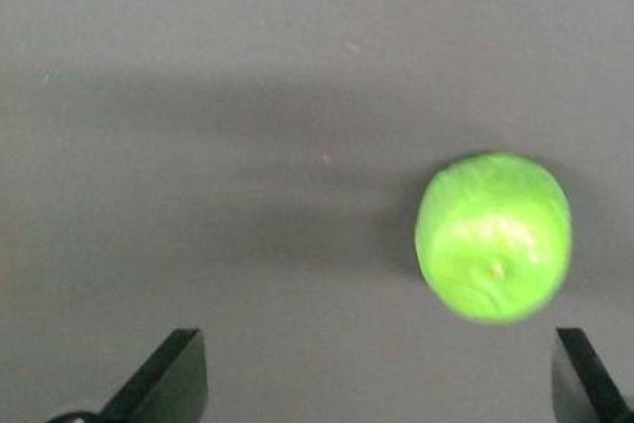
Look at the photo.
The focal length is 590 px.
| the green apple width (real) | 0.070 m |
